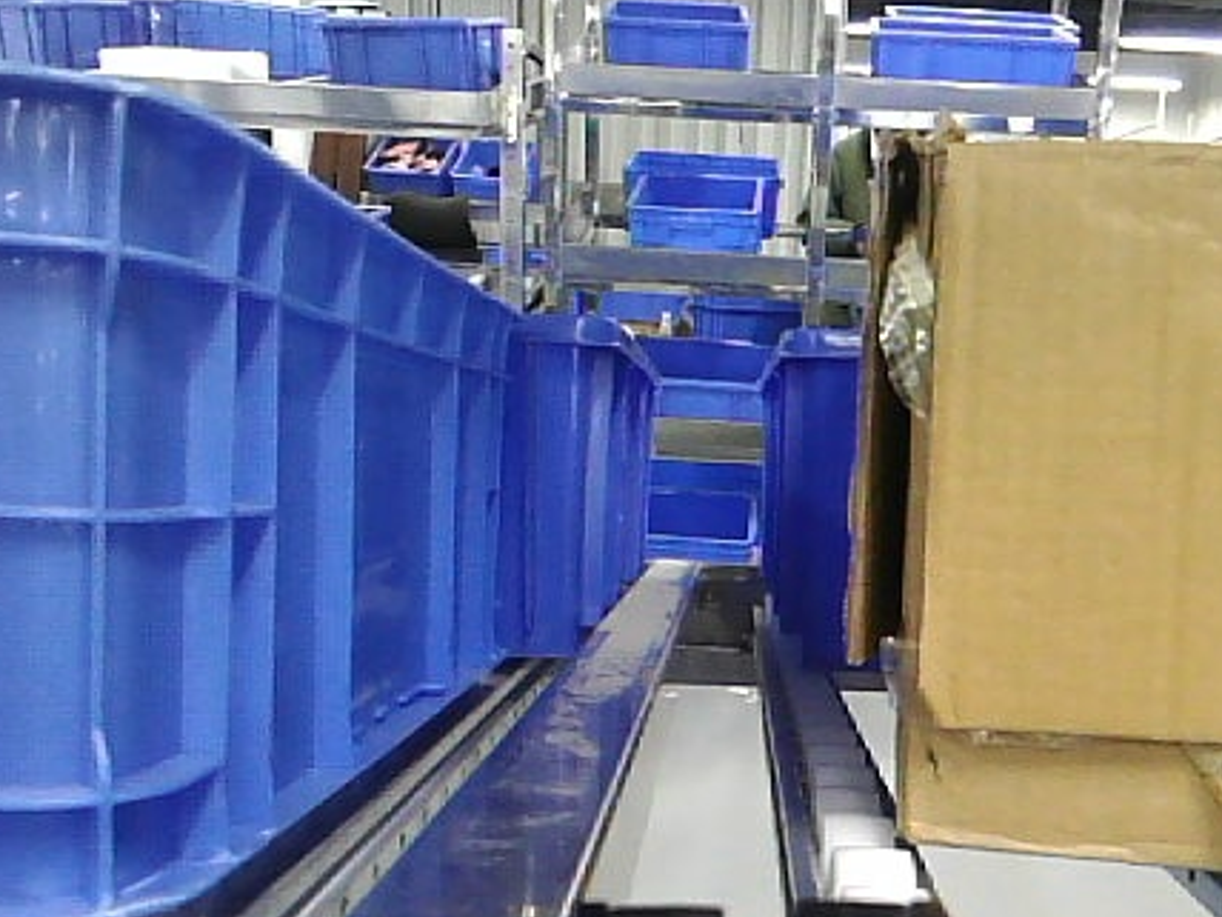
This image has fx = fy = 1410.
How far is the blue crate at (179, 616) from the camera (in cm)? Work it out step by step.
True size ~ 16.1 cm
Opposite edges: (179, 104), (179, 901)
Size in the image = 901 - 104 = 797 px
Depth = focal length * true size / size in the image = 1410 * 16.1 / 797 = 28.5 cm
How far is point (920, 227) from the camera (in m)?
0.398
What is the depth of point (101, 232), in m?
0.266
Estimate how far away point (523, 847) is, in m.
0.387
